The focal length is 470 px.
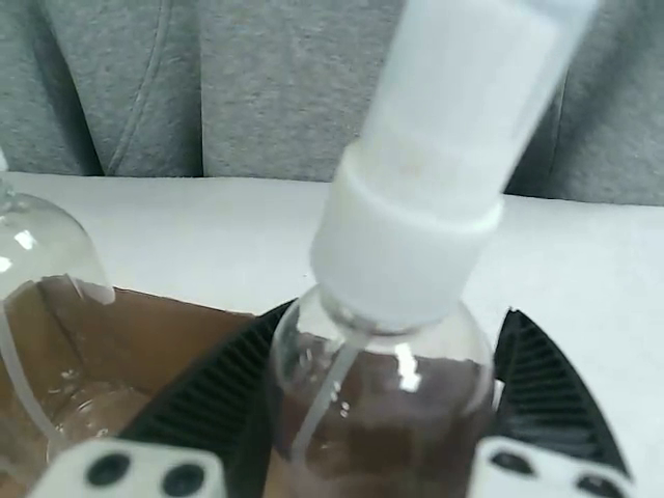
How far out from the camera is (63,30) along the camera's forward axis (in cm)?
31.4

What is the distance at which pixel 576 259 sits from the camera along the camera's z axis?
0.284 meters

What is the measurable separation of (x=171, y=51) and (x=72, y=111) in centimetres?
12.0

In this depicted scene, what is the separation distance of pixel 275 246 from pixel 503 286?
0.143 m

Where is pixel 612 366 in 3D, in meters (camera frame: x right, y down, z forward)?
(0.130, 0.056, 0.225)

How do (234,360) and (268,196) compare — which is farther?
(268,196)

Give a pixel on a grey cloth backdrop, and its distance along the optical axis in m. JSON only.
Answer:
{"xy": [260, 84], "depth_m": 0.306}

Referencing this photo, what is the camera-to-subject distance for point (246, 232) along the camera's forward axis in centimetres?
31.4

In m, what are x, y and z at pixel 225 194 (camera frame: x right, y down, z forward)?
(-0.086, -0.041, 0.345)

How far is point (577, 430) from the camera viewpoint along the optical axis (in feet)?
0.261

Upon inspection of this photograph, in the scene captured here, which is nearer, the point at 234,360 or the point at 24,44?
the point at 234,360

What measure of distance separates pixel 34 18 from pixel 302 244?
247 millimetres

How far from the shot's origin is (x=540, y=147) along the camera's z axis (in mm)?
340

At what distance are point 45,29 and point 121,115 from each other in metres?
0.076

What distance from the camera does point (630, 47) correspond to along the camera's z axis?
27.5 centimetres

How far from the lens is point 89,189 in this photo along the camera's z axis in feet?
1.165

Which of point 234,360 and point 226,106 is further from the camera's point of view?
point 226,106

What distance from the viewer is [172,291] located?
10.79 inches

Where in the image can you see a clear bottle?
[384, 389]
